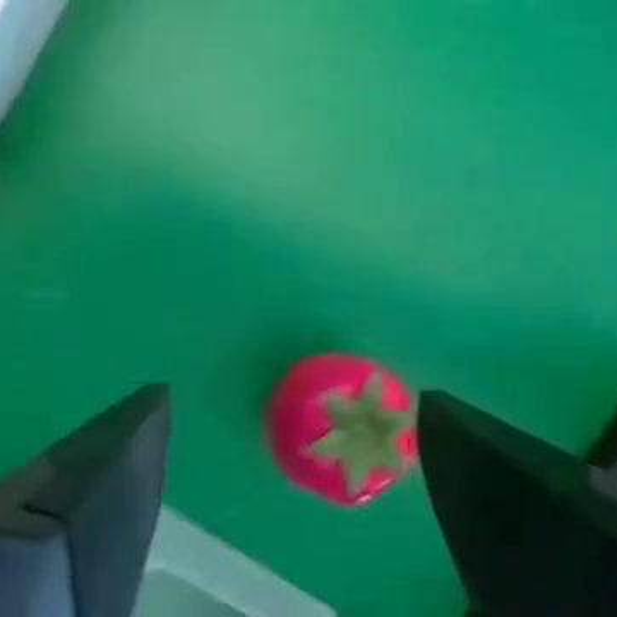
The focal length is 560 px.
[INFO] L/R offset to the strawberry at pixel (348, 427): 0.031 m right
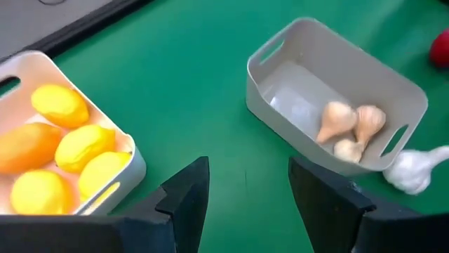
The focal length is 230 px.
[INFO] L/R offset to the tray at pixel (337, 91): 0.166 m right
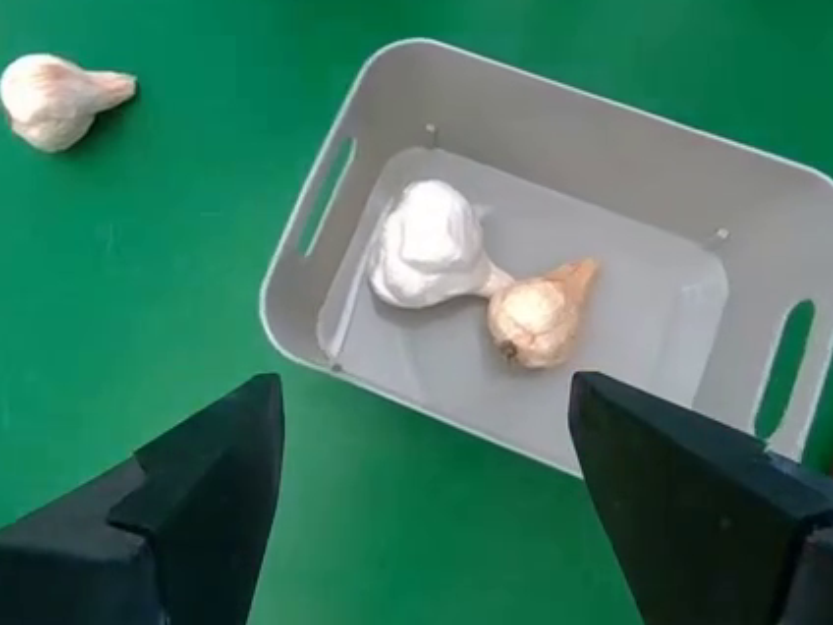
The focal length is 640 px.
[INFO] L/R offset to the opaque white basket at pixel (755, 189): 0.145 m right
